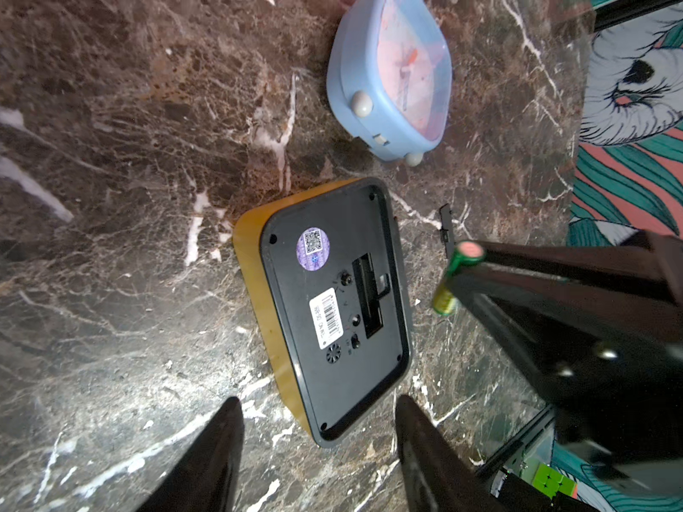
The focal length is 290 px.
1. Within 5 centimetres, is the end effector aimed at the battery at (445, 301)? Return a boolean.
false
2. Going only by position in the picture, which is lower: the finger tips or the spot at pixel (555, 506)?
the spot at pixel (555, 506)
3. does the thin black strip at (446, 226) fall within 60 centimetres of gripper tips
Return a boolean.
true
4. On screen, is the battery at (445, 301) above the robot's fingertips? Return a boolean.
true
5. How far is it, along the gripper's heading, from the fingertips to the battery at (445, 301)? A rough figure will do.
3 inches
